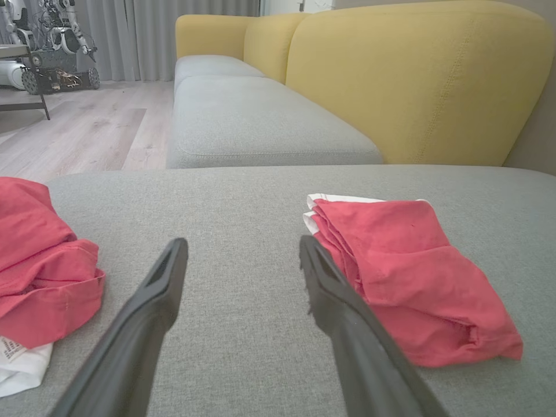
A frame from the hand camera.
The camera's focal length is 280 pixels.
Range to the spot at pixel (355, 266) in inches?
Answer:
approximately 9.3 inches
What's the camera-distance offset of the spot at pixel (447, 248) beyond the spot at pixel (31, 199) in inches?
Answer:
approximately 2.2 inches
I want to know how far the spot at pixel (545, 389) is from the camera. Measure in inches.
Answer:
approximately 9.1 inches
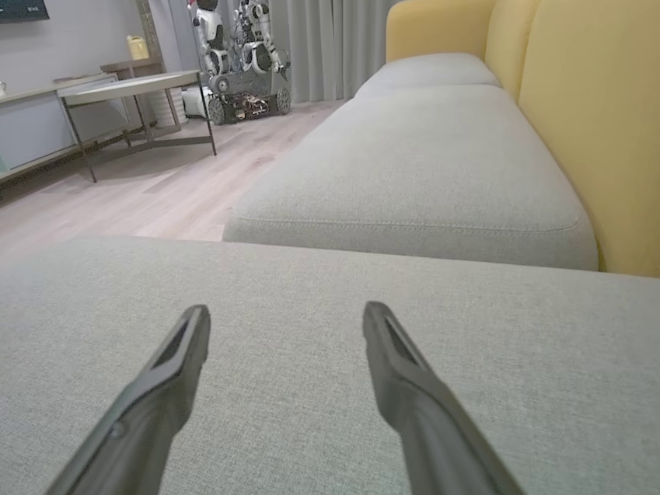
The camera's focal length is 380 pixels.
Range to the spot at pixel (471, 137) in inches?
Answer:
approximately 31.7 inches
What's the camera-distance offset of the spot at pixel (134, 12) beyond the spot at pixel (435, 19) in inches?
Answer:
approximately 24.3 inches
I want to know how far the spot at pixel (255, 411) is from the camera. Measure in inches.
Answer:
approximately 9.0 inches
